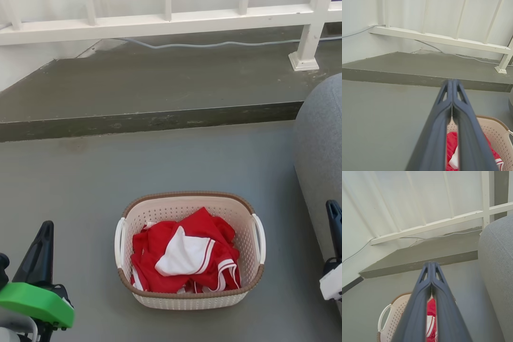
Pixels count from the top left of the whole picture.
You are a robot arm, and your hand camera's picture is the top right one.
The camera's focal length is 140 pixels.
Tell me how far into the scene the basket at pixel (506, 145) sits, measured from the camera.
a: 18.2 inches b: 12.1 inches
a
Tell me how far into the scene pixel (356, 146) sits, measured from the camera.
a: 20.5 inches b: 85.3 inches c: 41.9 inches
a
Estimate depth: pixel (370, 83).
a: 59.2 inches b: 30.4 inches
b
